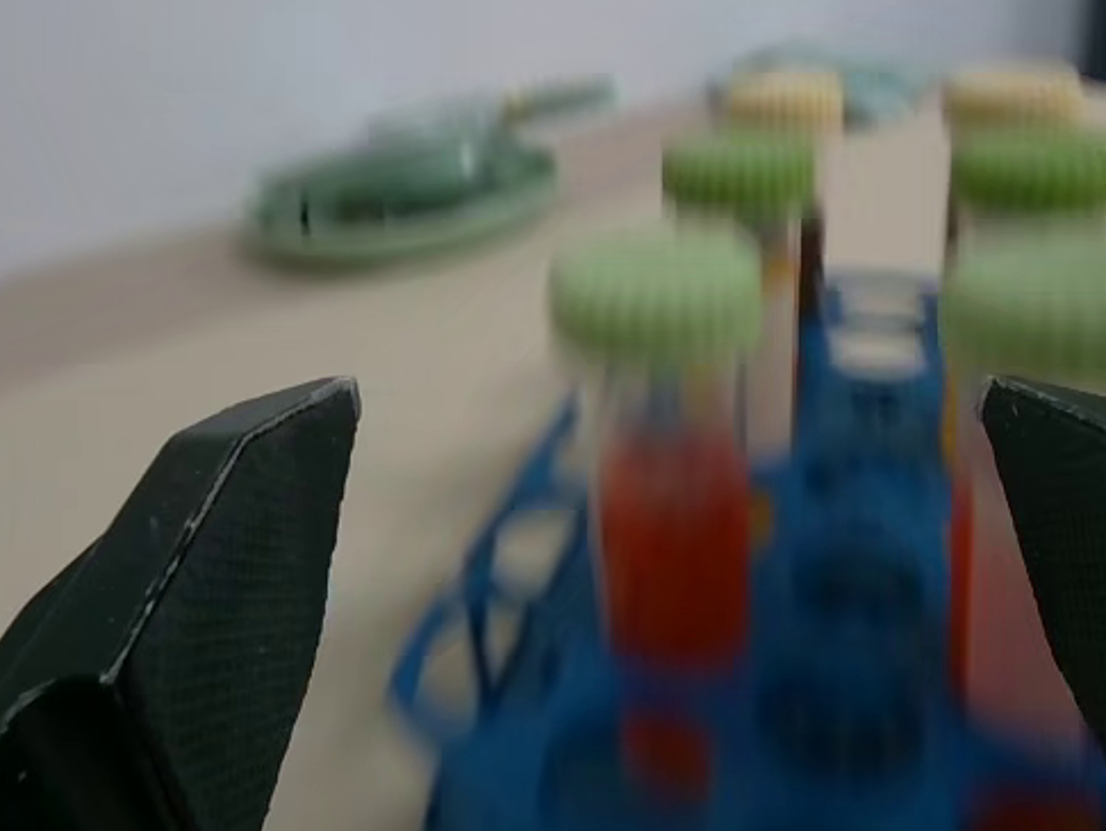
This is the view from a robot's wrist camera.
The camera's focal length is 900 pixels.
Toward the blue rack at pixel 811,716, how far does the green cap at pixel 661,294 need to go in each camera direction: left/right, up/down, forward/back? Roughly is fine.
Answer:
27 mm to the right, 70 mm down and 20 mm forward
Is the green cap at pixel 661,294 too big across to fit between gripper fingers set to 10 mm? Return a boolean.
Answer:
true
